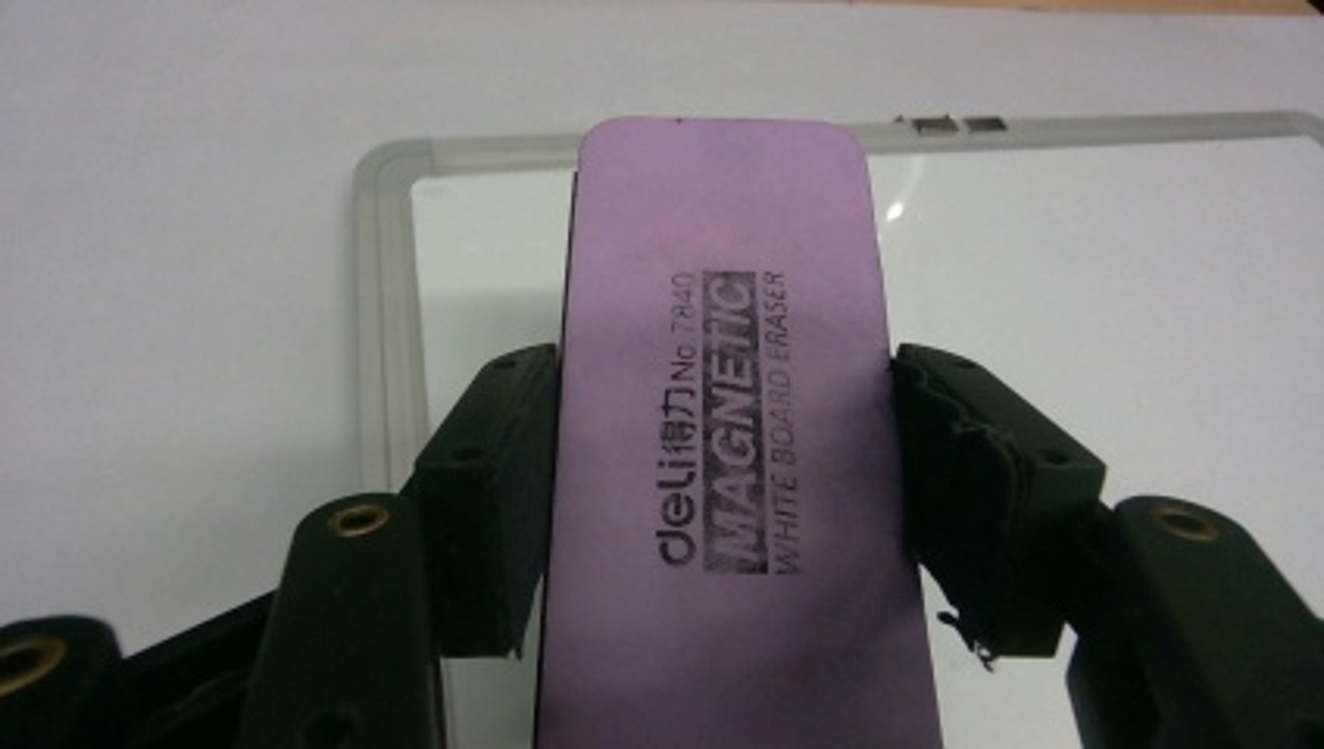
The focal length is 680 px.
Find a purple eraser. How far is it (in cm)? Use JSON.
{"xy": [732, 638], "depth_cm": 7.8}
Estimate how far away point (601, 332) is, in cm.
9.5
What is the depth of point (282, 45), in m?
0.266
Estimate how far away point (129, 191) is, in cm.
21.6
